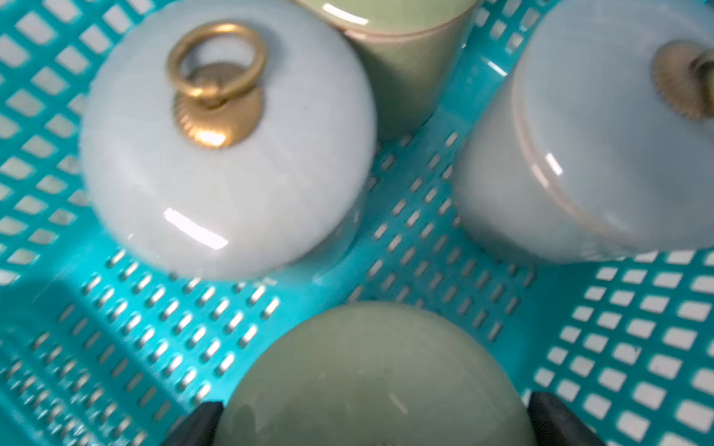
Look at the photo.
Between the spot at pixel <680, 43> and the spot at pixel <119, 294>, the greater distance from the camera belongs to the spot at pixel <119, 294>.
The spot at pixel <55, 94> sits 5 inches from the camera.
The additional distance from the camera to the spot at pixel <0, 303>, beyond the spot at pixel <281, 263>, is 3 inches.
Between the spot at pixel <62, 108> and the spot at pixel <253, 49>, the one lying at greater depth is the spot at pixel <62, 108>.
